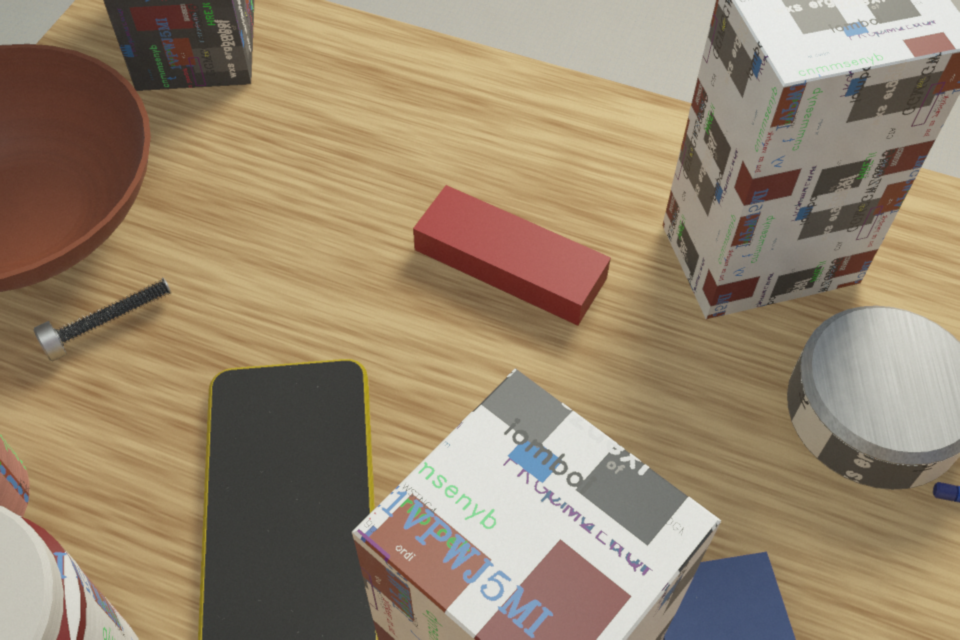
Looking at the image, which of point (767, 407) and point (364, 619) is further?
point (767, 407)

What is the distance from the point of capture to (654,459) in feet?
1.681

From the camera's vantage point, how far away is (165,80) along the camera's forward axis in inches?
25.08

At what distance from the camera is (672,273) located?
0.572 meters

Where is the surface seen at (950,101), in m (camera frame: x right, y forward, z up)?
(0.199, 0.456, 0.092)

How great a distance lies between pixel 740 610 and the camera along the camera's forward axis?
1.534 feet

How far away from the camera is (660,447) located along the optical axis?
51.6cm

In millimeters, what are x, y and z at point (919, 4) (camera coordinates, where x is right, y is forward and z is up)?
(181, 443, 130)

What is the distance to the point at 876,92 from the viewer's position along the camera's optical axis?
437 millimetres

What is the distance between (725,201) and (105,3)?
13.78 inches

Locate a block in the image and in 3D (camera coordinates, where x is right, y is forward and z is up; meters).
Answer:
[511,254], at (0.016, 0.555, 0.034)

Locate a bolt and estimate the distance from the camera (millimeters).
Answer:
(94, 320), 538 millimeters

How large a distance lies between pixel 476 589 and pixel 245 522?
0.240m

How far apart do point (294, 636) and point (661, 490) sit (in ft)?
0.757

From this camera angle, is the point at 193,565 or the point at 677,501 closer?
the point at 677,501

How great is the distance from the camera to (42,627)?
347 millimetres

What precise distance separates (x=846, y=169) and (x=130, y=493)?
1.172 ft

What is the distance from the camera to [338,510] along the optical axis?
1.602ft
